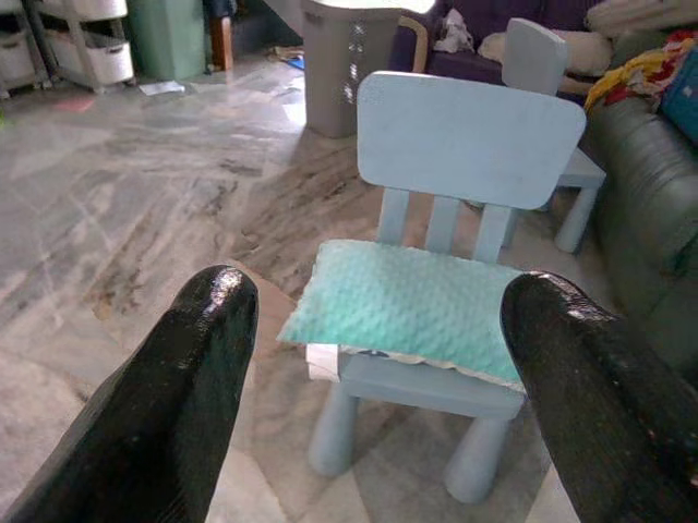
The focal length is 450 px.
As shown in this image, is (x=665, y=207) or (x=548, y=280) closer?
(x=548, y=280)

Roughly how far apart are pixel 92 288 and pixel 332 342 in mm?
858

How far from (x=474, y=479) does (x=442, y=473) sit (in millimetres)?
97

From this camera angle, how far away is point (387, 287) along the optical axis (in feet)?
2.422

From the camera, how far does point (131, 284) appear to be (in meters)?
1.230

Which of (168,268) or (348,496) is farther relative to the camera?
(168,268)

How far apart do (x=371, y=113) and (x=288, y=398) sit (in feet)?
2.090

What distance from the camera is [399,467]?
901mm

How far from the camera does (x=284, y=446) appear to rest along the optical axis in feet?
3.000

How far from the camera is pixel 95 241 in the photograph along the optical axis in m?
1.358

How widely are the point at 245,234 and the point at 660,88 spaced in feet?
4.787

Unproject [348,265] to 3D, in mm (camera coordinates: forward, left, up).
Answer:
(780, 9, -7)

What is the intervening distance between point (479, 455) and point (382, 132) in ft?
1.948

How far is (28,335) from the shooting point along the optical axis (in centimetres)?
106.4

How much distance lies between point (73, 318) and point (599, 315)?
50.71 inches

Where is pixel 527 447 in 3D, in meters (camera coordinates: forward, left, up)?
(0.960, -0.377, -0.404)

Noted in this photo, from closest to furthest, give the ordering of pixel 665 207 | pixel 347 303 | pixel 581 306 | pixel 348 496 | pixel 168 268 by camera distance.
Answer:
pixel 581 306, pixel 347 303, pixel 348 496, pixel 665 207, pixel 168 268

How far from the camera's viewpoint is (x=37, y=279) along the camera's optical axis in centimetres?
121.0

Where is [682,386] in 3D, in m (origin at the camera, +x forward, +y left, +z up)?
(0.064, -0.048, -0.018)

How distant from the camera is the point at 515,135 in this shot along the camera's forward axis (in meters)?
0.745

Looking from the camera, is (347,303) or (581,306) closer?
(581,306)

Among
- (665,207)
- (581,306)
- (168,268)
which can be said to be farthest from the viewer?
(168,268)

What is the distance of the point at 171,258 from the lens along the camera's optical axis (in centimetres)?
132.9
